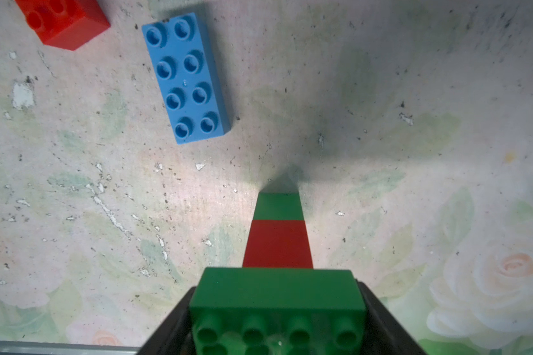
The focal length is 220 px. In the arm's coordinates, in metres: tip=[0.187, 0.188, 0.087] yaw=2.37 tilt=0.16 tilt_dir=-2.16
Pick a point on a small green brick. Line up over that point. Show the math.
Small green brick: pixel (279, 206)
Spot straight below the gripper: (273, 292)
Error right in the image ≈ 0.002 m
Error up in the image ≈ 0.008 m
Image right, in the arm's axes = (cos(yaw), sin(yaw)) = (cos(2.37), sin(2.37)) = (-0.717, 0.697)
Image up, in the arm's axes = (-sin(yaw), cos(yaw)) = (-0.697, -0.717)
Move = error right · image right + error up · image up = 0.002 · (-0.717, 0.697) + 0.008 · (-0.697, -0.717) = (-0.007, -0.004) m
Target = tip + move = (0.187, 0.188) + (-0.007, -0.004) = (0.180, 0.184) m
Length of the move = √((-0.007)² + (-0.004)²) = 0.008 m
Lined up to begin with (within 0.02 m)? 0.008 < 0.02, so yes
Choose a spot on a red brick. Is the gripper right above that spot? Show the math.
Red brick: pixel (278, 243)
Spot straight below the gripper: (273, 292)
Error right in the image ≈ 0.001 m
Error up in the image ≈ 0.006 m
Image right, in the arm's axes = (cos(yaw), sin(yaw)) = (cos(2.37), sin(2.37)) = (-0.717, 0.697)
Image up, in the arm's axes = (-sin(yaw), cos(yaw)) = (-0.697, -0.717)
Move = error right · image right + error up · image up = 0.001 · (-0.717, 0.697) + 0.006 · (-0.697, -0.717) = (-0.005, -0.004) m
Target = tip + move = (0.187, 0.188) + (-0.005, -0.004) = (0.182, 0.184) m
Length of the move = √((-0.005)² + (-0.004)²) = 0.006 m
Lined up (within 0.02 m)? 0.006 < 0.02, so yes
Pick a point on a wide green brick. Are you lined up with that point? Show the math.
Wide green brick: pixel (278, 290)
Spot straight below the gripper: (273, 292)
Error right in the image ≈ 0.002 m
Error up in the image ≈ 0.016 m
Image right, in the arm's axes = (cos(yaw), sin(yaw)) = (cos(2.37), sin(2.37)) = (-0.717, 0.697)
Image up, in the arm's axes = (-sin(yaw), cos(yaw)) = (-0.697, -0.717)
Move = error right · image right + error up · image up = 0.002 · (-0.717, 0.697) + 0.016 · (-0.697, -0.717) = (-0.013, -0.010) m
Target = tip + move = (0.187, 0.188) + (-0.013, -0.010) = (0.174, 0.178) m
Length of the move = √((-0.013)² + (-0.010)²) = 0.016 m
Lined up (within 0.02 m)? 0.016 < 0.02, so yes
